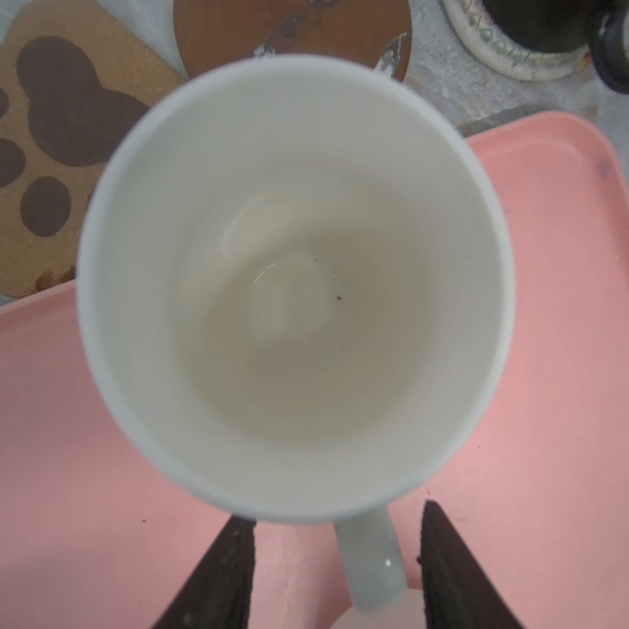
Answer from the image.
- To make the centring error on the pink tray at pixel (599,381) worse, should the camera be rotated right or left?
- Left.
- Is a right pan the correct fix for the pink tray at pixel (599,381) being off-centre?
- Yes.
